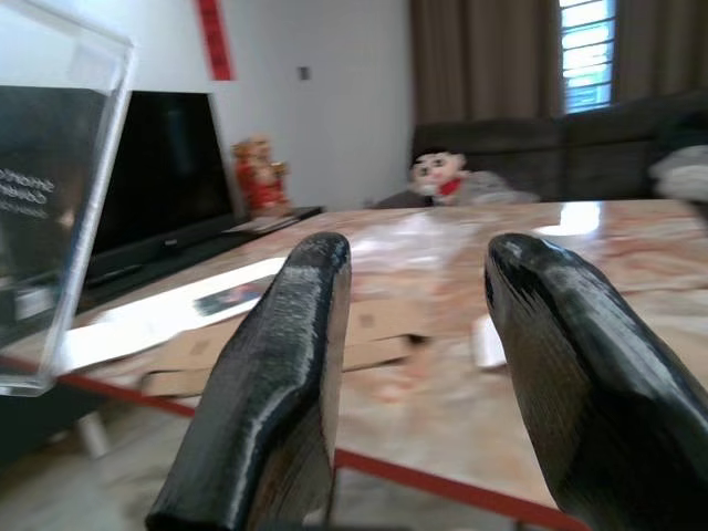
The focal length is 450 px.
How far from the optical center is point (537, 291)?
7.1 centimetres

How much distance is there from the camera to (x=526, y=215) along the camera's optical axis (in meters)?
0.933

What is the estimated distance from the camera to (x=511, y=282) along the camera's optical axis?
0.264 ft

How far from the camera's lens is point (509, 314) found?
0.276 feet

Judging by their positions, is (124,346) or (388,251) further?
(388,251)

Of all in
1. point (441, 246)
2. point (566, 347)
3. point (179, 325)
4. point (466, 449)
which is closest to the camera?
point (566, 347)

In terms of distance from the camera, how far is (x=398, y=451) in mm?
312

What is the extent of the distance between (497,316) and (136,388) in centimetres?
44.4

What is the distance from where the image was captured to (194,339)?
53.1 centimetres

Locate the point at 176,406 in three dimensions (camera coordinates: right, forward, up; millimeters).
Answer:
(-161, 411, -136)

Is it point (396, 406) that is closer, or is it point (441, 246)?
point (396, 406)

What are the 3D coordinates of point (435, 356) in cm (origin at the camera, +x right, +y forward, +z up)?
(8.0, 42.6, -9.4)

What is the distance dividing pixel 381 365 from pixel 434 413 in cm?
8.6

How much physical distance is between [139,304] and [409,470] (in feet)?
1.494

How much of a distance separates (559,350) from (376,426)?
30.1cm

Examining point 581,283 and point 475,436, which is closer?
point 581,283

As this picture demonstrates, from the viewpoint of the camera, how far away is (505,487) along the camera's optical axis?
0.889 ft

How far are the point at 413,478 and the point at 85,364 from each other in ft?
1.307

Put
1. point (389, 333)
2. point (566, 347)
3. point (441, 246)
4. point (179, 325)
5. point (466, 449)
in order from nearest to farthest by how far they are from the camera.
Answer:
point (566, 347) → point (466, 449) → point (389, 333) → point (179, 325) → point (441, 246)

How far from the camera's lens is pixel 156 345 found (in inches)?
21.08

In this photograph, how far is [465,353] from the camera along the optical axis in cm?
42.3

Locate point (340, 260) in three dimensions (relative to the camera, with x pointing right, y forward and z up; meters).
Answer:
(-0.002, 0.082, 0.000)

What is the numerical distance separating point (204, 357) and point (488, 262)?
434 mm
